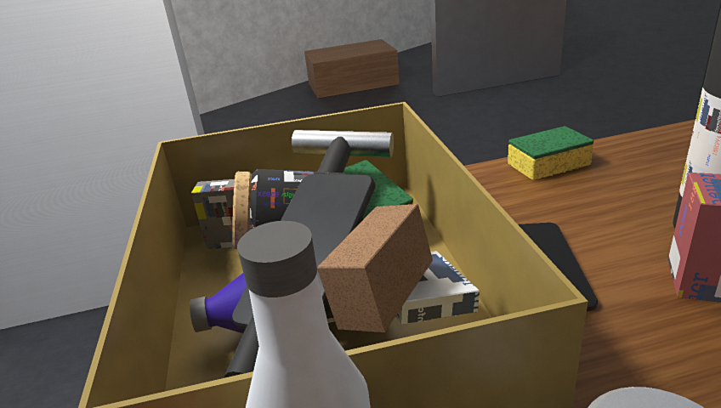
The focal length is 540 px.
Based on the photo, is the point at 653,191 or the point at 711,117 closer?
the point at 711,117

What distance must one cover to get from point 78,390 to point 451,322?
1.248 meters

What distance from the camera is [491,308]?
49.2 cm

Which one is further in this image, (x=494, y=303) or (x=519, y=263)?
(x=494, y=303)

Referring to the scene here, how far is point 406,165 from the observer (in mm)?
711

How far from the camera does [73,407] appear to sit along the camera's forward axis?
4.369 feet

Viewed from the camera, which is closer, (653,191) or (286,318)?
(286,318)

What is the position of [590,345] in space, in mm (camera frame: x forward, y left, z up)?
(459, -195, -120)

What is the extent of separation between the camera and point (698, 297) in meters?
0.492

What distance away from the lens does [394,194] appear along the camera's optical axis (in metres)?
0.595

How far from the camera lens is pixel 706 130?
522 mm

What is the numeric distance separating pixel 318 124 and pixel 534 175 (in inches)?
11.43

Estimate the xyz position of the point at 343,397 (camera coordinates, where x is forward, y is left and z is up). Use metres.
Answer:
(0.243, 0.008, -0.087)

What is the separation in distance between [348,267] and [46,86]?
1289 millimetres

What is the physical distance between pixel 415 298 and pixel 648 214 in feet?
1.198

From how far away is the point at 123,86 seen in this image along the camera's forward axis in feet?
4.544

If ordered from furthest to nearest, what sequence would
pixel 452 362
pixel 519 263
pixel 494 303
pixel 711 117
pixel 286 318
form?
pixel 711 117, pixel 494 303, pixel 519 263, pixel 452 362, pixel 286 318

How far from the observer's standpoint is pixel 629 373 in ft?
1.410

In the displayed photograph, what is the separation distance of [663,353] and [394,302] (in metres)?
0.237

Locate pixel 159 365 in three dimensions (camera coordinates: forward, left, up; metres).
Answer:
(0.453, 0.168, -0.134)

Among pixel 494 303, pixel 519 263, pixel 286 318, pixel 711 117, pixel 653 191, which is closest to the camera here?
pixel 286 318

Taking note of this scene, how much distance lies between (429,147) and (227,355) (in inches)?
11.69

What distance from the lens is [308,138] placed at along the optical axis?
1.957ft
